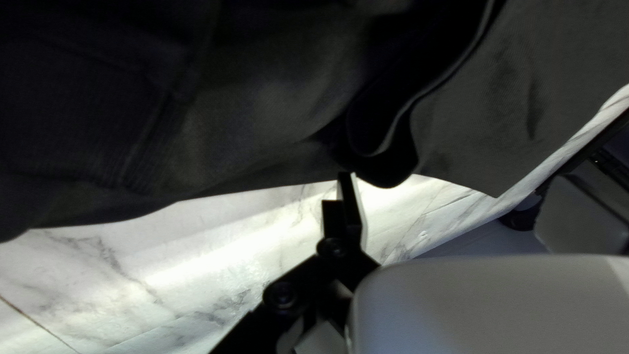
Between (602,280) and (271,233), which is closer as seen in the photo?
(602,280)

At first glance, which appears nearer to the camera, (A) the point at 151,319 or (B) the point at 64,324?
(B) the point at 64,324

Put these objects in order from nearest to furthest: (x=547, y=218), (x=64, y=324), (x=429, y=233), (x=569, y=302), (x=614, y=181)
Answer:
(x=569, y=302), (x=547, y=218), (x=64, y=324), (x=429, y=233), (x=614, y=181)

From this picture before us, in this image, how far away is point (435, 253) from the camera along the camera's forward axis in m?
0.543

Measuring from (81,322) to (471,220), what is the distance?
488 mm

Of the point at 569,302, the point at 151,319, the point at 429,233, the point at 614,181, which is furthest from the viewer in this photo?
the point at 614,181

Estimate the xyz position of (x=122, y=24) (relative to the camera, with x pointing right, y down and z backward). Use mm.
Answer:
(-34, -28, -64)

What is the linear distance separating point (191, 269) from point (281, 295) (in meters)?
0.137

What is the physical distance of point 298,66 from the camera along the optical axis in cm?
11.2

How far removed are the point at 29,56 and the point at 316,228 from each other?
207 millimetres

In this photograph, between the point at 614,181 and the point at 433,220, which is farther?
the point at 614,181

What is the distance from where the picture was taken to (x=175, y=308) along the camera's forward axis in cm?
24.3

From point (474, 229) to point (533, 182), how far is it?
0.132 metres

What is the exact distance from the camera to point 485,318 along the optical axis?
64mm

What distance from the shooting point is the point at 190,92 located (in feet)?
0.256

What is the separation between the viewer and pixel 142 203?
0.116m

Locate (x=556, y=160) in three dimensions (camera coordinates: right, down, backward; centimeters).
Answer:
(33.4, -2.3, -46.4)

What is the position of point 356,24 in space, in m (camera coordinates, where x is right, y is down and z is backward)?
(0.016, -0.050, -0.113)

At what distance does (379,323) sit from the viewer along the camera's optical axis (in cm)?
6.5

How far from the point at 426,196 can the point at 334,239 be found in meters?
0.237

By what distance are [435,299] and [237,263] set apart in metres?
0.184

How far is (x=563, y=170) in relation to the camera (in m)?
0.518

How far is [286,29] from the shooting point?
0.103m
